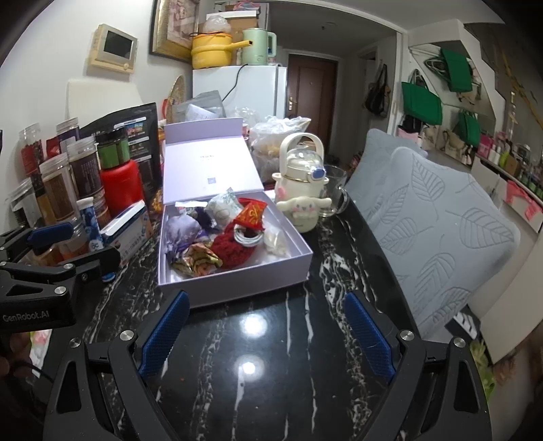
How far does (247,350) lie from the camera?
23.0cm

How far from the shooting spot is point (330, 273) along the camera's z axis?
34.5 centimetres

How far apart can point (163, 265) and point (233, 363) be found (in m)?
0.172

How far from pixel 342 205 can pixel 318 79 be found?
12.400ft

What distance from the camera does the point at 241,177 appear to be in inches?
18.42

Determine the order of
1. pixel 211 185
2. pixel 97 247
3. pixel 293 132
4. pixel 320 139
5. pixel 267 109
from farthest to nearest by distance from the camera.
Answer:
pixel 320 139 → pixel 267 109 → pixel 293 132 → pixel 211 185 → pixel 97 247

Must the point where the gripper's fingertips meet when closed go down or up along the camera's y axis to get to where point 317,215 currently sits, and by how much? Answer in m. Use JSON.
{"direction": "up", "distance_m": 0.066}

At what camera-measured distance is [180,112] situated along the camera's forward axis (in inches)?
24.79

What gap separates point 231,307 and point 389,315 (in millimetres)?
245

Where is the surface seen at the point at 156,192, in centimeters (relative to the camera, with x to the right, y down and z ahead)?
(-28.2, -10.0, 47.8)

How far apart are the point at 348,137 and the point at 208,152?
3.122 metres

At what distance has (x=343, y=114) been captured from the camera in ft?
9.803

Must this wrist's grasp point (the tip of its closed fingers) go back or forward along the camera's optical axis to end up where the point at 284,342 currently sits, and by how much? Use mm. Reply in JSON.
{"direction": "forward", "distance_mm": 113}

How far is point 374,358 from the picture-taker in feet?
0.238

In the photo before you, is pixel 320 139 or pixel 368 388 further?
pixel 320 139

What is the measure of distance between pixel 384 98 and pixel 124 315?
8.047 feet

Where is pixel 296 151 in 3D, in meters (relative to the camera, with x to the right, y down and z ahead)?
(0.055, -0.147, 0.364)

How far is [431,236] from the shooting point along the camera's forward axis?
1.219 feet

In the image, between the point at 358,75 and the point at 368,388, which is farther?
the point at 358,75

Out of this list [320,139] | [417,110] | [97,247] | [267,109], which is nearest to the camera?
[97,247]

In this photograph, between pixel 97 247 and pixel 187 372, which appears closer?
pixel 187 372

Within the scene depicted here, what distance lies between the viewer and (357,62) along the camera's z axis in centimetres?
222.7

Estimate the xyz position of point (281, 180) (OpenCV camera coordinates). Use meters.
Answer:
(0.027, -0.096, 0.382)

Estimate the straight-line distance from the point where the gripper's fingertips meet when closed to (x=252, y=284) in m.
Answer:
0.166

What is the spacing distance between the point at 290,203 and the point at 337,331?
0.741 feet

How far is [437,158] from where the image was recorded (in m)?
1.584

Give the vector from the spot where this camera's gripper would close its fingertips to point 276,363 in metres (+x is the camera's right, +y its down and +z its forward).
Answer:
(0.010, 0.123, 0.089)
